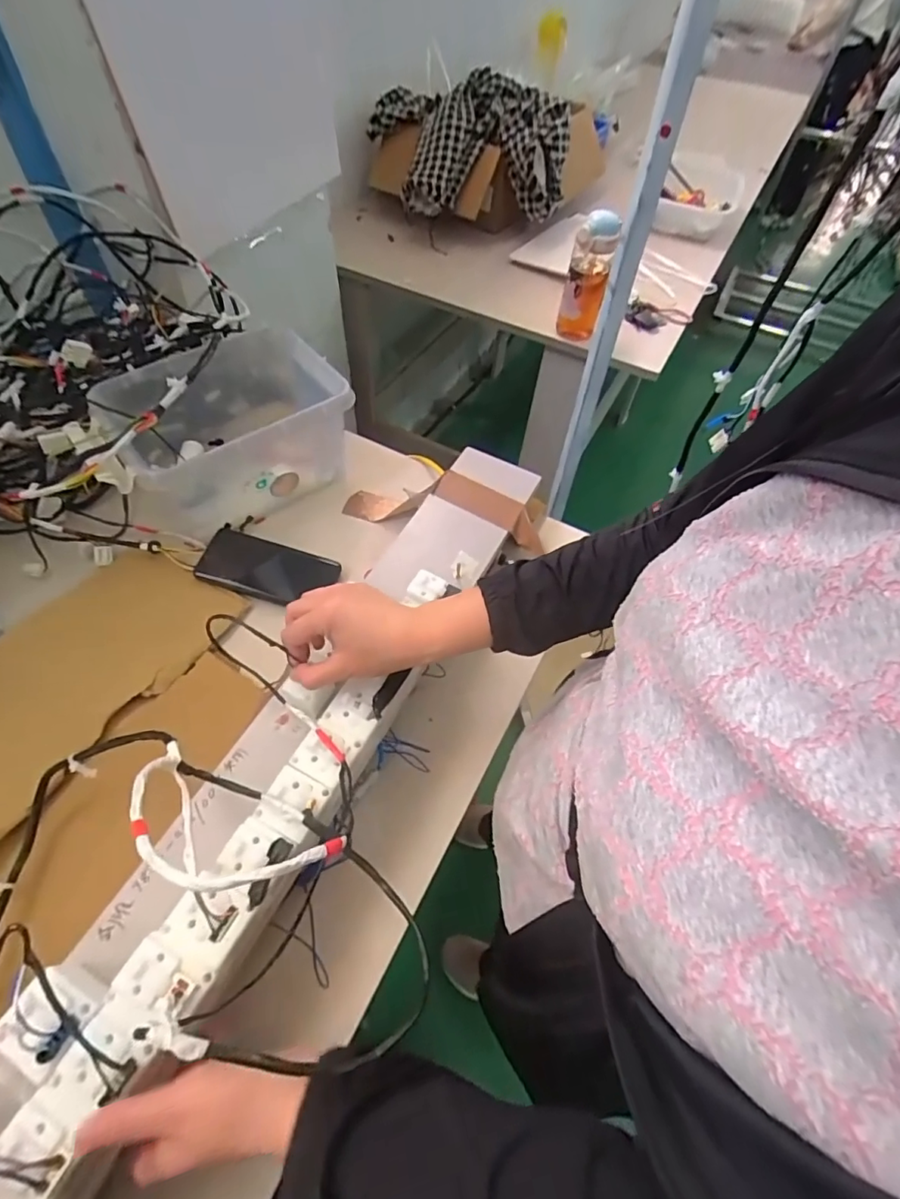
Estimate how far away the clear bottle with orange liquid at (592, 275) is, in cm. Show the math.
Opposite edges: (606, 208), (568, 340)
Actual span ≈ 25.0 cm
Span in the image = √((606 − 568)² + (340 − 208)²) = 137 px
Focal length ≈ 530 px
Distance = focal length × actual span / span in the image = 530 × 25.0 / 137 = 96.7 cm
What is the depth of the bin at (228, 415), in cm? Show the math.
Opposite edges: (128, 473), (351, 387)
Actual span ≈ 31.9 cm
Span in the image = √((351 − 128)² + (473 − 387)²) = 239 px
Distance = focal length × actual span / span in the image = 530 × 31.9 / 239 = 70.7 cm
